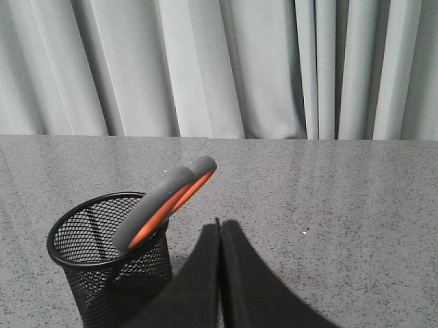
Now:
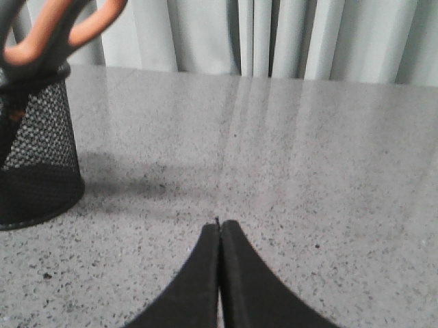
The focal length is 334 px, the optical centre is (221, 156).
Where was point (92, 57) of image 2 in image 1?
[168, 129]
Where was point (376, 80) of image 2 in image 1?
out of view
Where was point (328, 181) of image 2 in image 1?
[409, 293]
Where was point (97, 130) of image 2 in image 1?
[182, 224]
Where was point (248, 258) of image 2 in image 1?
on the gripper
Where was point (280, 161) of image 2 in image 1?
[357, 264]
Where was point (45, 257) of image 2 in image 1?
out of view
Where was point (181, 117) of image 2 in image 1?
[254, 203]
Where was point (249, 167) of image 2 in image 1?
[326, 271]
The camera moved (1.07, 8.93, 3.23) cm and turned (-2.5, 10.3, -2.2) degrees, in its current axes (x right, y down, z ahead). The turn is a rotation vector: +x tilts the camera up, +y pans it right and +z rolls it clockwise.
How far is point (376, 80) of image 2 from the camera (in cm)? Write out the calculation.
Same point in image 1: out of view, so can't triangulate
Depth by eye ≈ 59.3 cm
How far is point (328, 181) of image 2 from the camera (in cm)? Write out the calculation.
Same point in image 1: (409, 293)
Lens distortion: small
With the camera's turn undone = (409, 293) rotated by (2.5, -10.3, 2.2) degrees = (330, 272)
Disparity in y = 272 − 181 = 91 px
Pixels from centre = 272 − 156 = 116 px
Depth = (focal length × move down − pixels from centre × move ahead) ÷ disparity = (334 × 8.93 − 116 × 3.23) ÷ 91 = (2982.62 − 374.68) ÷ 91 = 2607.94 ÷ 91 = 28.7 cm
